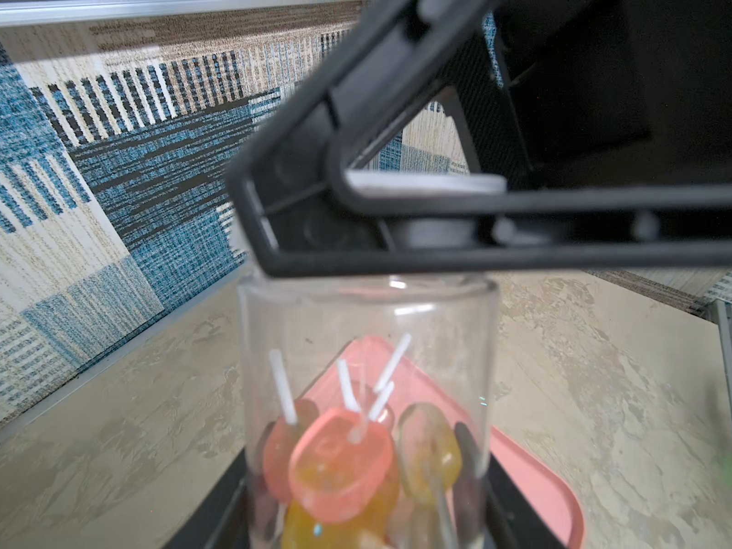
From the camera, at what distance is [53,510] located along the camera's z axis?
0.322 metres

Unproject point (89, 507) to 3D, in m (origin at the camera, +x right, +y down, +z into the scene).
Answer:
(-0.284, 0.224, 0.324)

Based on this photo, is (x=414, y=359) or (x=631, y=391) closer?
(x=414, y=359)

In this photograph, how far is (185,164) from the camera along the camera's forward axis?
456 mm

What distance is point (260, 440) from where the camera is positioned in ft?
0.222

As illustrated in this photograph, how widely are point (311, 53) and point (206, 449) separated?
598 mm

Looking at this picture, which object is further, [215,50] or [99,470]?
[215,50]

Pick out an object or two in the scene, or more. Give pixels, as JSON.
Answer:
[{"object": "candies", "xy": [338, 456]}, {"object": "clear jar", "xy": [366, 333]}]

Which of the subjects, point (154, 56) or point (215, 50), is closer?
point (154, 56)

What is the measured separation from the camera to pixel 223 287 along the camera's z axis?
54.1cm

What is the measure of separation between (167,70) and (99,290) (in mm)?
294

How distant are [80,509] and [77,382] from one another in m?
0.177

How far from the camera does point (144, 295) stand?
486 mm

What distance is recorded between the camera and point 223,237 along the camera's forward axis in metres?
0.557

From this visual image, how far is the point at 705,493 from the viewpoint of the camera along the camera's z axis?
0.325 m

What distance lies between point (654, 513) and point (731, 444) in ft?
0.475

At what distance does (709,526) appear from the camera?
1.004ft

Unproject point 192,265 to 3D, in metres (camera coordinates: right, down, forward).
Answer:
(-0.298, -0.015, 0.532)
